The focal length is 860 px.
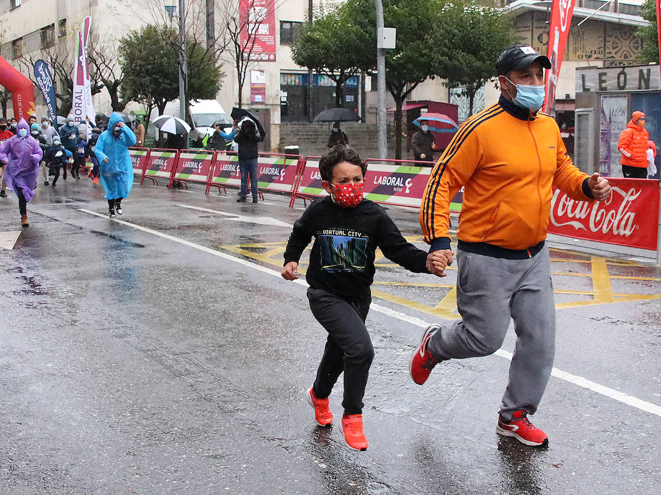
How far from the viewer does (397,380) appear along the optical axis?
5.30 meters

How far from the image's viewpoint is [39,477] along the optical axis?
3910mm

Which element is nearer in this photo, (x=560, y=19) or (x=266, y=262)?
(x=266, y=262)

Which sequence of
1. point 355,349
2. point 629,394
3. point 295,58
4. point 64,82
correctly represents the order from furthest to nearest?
point 64,82 → point 295,58 → point 629,394 → point 355,349

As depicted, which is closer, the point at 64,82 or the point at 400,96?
the point at 400,96

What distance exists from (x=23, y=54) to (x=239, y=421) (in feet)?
191

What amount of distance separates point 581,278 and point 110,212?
8.63m

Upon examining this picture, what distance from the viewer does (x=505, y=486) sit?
3.76 meters

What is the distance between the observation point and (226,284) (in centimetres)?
846

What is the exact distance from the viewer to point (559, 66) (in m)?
13.9

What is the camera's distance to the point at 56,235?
12.2 metres

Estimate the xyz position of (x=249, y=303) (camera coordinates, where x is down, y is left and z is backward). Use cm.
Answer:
(49, 72, -760)

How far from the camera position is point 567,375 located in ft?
17.6

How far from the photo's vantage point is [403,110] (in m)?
36.0

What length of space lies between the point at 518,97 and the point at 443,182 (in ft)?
1.75

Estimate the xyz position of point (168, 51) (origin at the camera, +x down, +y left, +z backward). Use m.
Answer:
(-8.89, 7.31, -38.82)

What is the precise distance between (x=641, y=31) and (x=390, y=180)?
2159 cm

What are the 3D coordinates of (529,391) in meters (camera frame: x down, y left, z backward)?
(0.70, -0.97, -4.19)

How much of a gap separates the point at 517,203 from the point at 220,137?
29.1m

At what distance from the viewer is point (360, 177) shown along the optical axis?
164 inches

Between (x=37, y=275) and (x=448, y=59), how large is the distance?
939 inches

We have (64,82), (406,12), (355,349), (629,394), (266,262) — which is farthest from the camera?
(64,82)

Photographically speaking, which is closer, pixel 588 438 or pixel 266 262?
pixel 588 438
